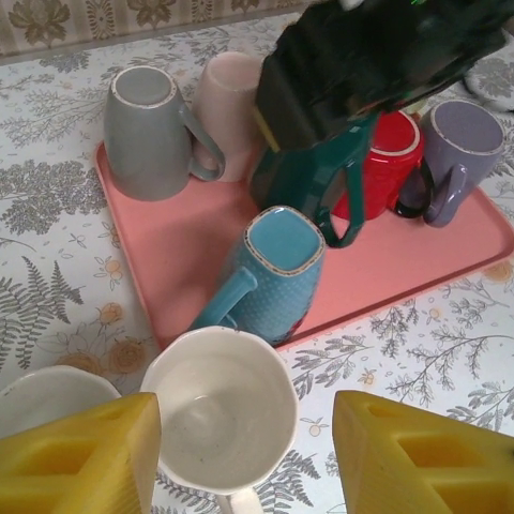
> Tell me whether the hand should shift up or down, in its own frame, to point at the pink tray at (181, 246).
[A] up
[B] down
B
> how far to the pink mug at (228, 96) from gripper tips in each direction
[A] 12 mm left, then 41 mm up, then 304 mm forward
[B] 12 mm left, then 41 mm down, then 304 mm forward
A
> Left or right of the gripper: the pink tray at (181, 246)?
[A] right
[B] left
B
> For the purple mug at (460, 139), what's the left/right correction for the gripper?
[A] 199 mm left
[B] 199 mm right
B
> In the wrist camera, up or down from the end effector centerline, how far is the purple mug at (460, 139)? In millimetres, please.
4 mm up
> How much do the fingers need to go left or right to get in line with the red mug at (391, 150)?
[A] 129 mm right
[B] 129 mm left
A
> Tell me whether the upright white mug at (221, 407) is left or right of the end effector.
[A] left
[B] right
A
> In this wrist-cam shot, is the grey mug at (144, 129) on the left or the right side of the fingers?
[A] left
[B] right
A
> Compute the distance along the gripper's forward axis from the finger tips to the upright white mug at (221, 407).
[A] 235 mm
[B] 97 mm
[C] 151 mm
C
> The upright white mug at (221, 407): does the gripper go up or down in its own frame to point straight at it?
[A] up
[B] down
B
